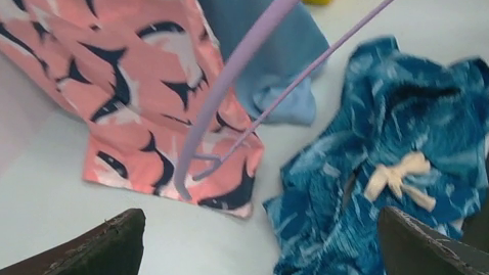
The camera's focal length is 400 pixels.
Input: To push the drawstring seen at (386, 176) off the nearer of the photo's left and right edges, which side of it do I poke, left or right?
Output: Left.
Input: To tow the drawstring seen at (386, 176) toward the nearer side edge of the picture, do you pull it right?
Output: Yes.
